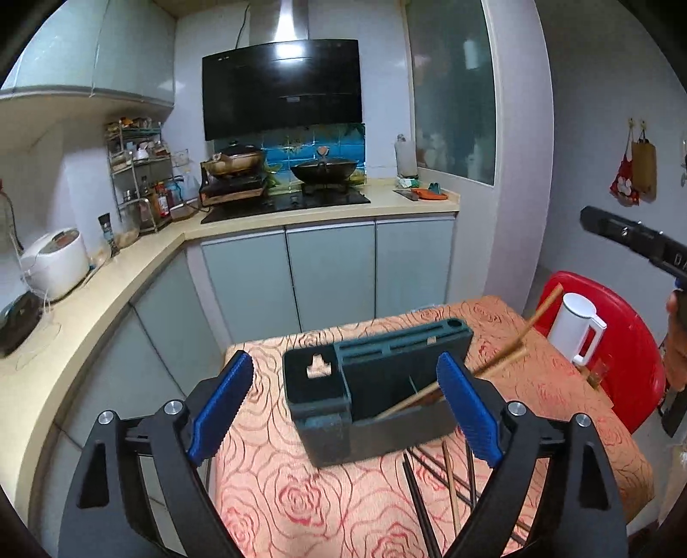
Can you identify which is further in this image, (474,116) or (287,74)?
(287,74)

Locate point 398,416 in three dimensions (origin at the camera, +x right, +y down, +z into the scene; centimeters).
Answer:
(5.7, 13.5, 24.4)

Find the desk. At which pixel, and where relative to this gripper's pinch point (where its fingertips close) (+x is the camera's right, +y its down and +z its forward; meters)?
(301, 494), offset (-0.052, 0.228, 0.123)

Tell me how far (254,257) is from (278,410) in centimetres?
77.8

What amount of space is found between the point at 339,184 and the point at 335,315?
0.65 meters

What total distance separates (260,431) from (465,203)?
3.553 ft

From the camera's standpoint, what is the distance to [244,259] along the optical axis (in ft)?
3.40

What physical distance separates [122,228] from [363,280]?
1160mm

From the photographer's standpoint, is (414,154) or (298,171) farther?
(414,154)

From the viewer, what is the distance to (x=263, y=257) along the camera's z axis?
1.05 meters

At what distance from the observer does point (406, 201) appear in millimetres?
1094

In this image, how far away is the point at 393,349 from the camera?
10.40 inches

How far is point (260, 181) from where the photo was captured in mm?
1039

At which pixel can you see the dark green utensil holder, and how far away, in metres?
[378,386], 0.276 metres

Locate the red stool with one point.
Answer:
(636, 344)

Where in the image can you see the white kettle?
[578,326]

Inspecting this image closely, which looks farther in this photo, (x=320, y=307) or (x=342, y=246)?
(x=320, y=307)

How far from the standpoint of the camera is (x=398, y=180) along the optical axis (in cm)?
144.5

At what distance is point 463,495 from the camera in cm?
22.8

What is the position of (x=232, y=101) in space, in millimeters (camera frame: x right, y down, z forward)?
(-566, -943, 1033)

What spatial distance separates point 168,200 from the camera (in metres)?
1.11
